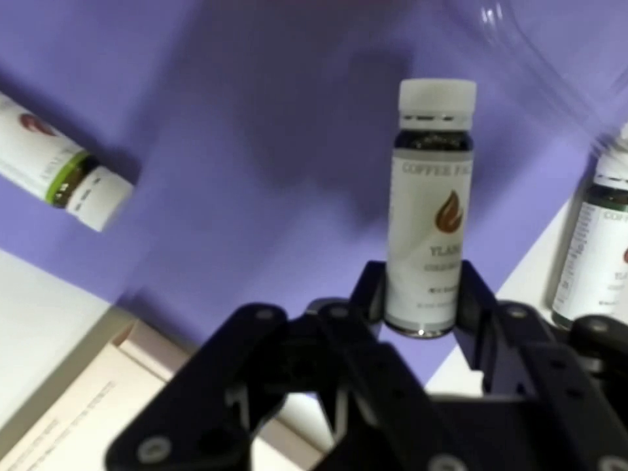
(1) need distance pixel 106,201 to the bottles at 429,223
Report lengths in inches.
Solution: Close to 4.5 inches.
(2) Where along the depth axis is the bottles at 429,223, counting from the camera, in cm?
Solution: It's 14.1 centimeters away.
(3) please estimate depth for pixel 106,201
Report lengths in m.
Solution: Around 0.176 meters.
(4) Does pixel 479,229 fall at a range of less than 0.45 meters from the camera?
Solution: yes
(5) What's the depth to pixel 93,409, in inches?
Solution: The camera is 7.6 inches from pixel 93,409.
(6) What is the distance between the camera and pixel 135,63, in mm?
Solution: That's 182 millimeters.
